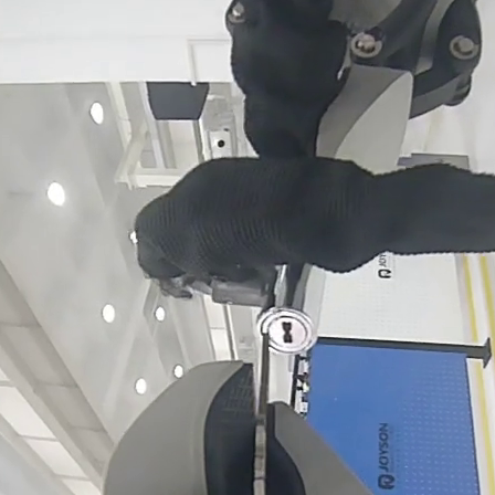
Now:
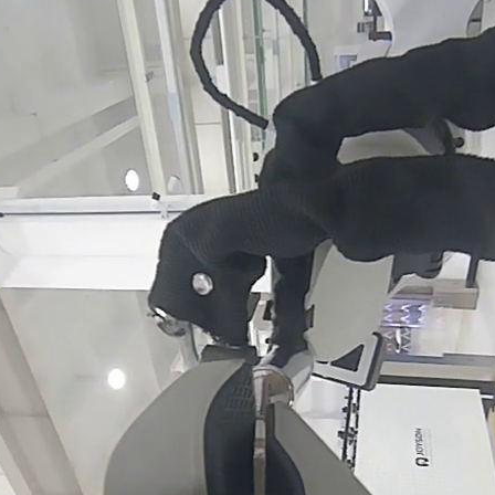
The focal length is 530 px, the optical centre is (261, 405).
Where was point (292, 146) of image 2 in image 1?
moved
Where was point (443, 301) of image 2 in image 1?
hidden
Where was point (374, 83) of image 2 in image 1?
moved
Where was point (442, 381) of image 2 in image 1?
hidden
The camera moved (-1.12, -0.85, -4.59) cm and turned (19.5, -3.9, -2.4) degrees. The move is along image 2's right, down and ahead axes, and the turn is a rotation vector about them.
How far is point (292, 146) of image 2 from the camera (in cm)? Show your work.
In image 1: it moved, so can't triangulate
Depth by eye ≈ 16.5 cm
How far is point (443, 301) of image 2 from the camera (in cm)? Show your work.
In image 1: hidden, so can't triangulate
Depth by eye ≈ 475.5 cm
